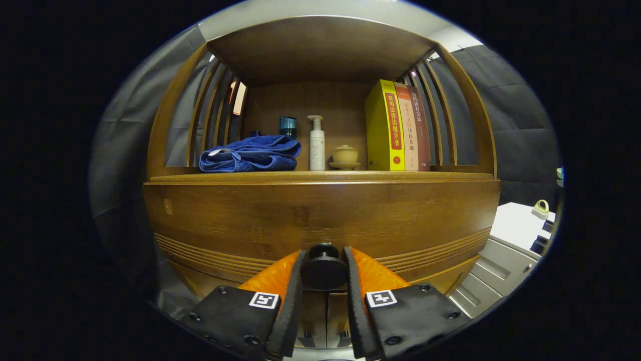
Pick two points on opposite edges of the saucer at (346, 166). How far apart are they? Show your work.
Actual size ≈ 8.7 cm
Edge pixels: (330, 165), (358, 165)
Size in pixels = 358 - 330 = 28 px
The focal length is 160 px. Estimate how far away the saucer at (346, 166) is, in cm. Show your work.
Distance = focal length * actual size / size in pixels = 160 * 8.7 / 28 = 49.7 cm
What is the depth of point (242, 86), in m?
0.451
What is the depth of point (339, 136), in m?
0.558
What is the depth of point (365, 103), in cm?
52.8
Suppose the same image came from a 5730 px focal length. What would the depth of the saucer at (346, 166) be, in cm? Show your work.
Distance = focal length * actual size / size in pixels = 5730 * 8.7 / 28 = 1780.4 cm
